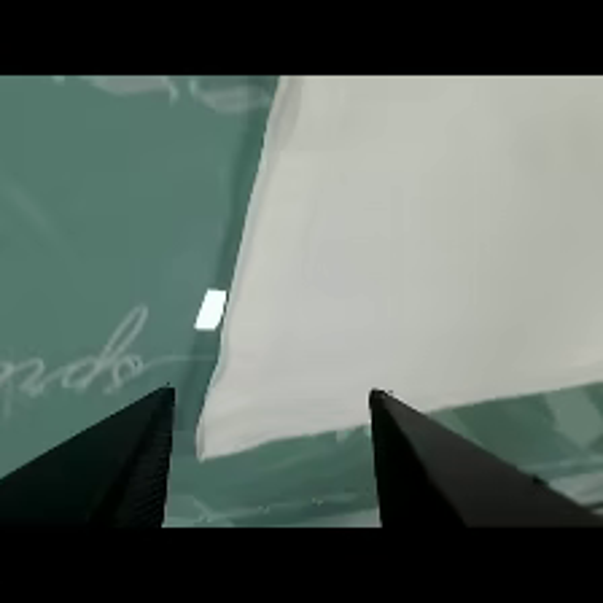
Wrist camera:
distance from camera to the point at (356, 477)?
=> about 37.2 centimeters
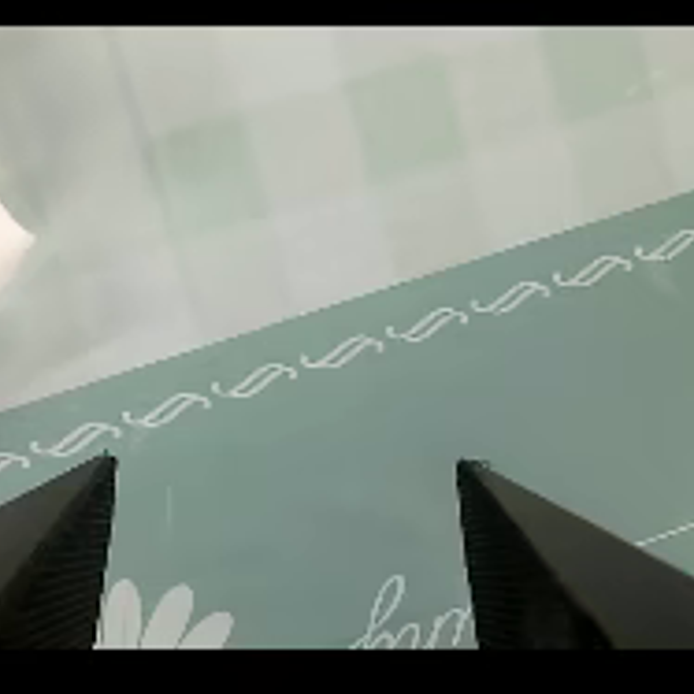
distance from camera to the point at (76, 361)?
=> about 32.4 centimeters
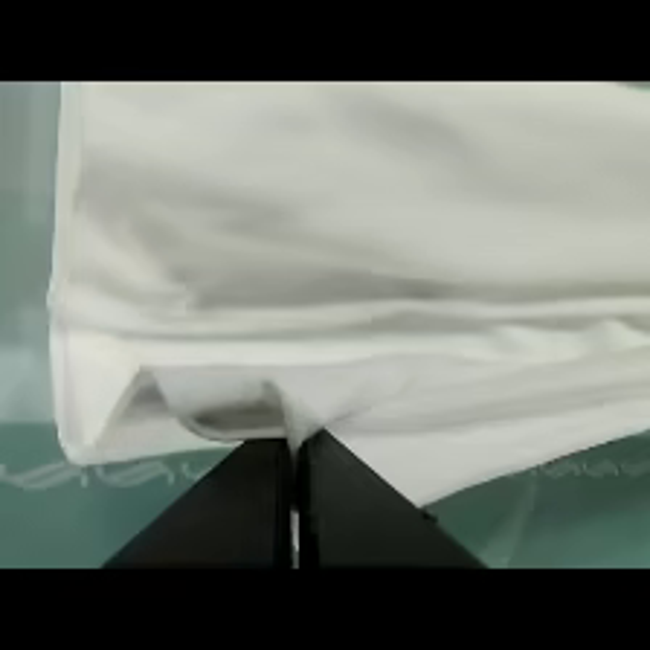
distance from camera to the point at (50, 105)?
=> about 24.5 centimeters
